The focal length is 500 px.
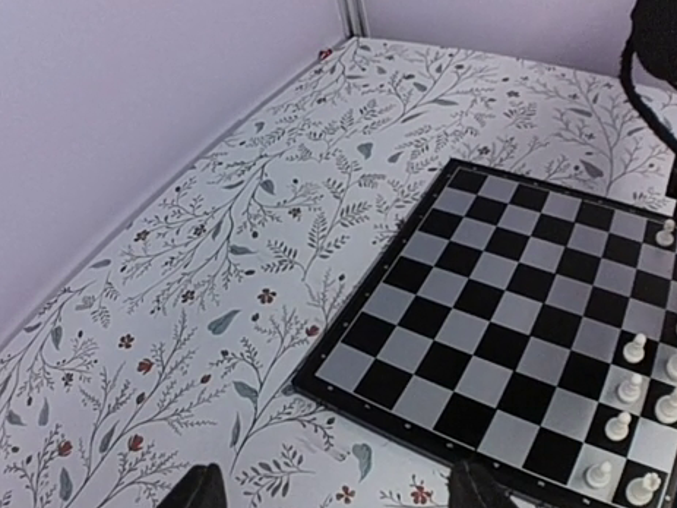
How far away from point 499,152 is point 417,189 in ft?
0.343

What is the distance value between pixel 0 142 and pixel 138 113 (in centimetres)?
17.7

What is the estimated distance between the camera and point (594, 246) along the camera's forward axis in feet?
1.248

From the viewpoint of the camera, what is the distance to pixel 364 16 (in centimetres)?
81.1

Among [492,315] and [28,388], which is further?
[28,388]

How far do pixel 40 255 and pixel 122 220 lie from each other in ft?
0.376

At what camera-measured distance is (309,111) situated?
2.102 feet

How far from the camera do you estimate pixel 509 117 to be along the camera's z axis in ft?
1.806

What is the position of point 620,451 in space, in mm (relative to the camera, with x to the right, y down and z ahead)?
(180, 128, 268)

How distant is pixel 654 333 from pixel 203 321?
0.372m

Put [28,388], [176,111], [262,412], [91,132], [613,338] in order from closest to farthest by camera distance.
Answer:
[613,338], [262,412], [28,388], [91,132], [176,111]

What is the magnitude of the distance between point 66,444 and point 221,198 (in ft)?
1.020

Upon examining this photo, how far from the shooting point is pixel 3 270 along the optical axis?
46.3 centimetres

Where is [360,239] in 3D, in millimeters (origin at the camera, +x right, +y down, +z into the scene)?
(20, -14, 465)

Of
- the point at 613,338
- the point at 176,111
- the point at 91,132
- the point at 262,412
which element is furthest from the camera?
the point at 176,111

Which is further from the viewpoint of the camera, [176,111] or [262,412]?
[176,111]

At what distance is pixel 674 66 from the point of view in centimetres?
18.9

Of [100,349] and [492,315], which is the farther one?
[100,349]

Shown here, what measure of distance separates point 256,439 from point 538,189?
1.079 ft

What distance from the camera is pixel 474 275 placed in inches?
15.27

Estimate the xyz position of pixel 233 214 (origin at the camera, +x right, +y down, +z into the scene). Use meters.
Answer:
(-0.113, -0.042, 0.527)

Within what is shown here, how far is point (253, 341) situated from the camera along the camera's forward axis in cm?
40.9

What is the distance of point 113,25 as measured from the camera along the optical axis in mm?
484
